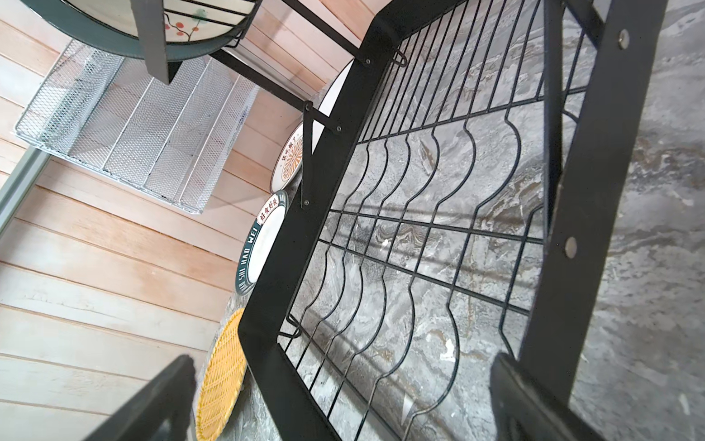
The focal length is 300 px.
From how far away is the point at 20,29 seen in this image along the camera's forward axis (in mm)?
538

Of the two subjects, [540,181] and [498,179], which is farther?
[498,179]

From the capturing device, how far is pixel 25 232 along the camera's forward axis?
550mm

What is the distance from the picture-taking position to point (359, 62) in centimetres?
38.1

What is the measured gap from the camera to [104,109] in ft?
1.915

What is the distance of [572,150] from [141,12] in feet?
0.732

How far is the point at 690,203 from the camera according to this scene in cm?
14.5

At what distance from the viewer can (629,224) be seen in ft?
0.523

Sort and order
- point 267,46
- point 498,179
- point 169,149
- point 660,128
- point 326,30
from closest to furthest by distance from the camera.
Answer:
1. point 660,128
2. point 498,179
3. point 326,30
4. point 169,149
5. point 267,46

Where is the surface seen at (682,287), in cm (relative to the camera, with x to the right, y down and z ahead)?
(14.1, 2.6, 13.8)

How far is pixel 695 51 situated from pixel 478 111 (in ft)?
0.409

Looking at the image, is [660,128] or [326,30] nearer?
[660,128]

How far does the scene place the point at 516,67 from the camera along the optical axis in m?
0.253

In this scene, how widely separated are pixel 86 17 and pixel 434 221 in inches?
12.24

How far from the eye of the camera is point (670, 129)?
16.0 centimetres

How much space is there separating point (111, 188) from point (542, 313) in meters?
0.776

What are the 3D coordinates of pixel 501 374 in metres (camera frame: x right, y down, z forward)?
(0.043, 0.041, 0.093)

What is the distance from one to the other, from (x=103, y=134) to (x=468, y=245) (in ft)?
2.334

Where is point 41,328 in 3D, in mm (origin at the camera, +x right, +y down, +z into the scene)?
(-591, 190, 567)

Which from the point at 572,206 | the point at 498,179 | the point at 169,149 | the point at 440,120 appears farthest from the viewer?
the point at 169,149

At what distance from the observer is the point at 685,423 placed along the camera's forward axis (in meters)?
0.126

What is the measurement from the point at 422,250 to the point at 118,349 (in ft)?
2.296

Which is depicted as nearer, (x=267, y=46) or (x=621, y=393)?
(x=621, y=393)
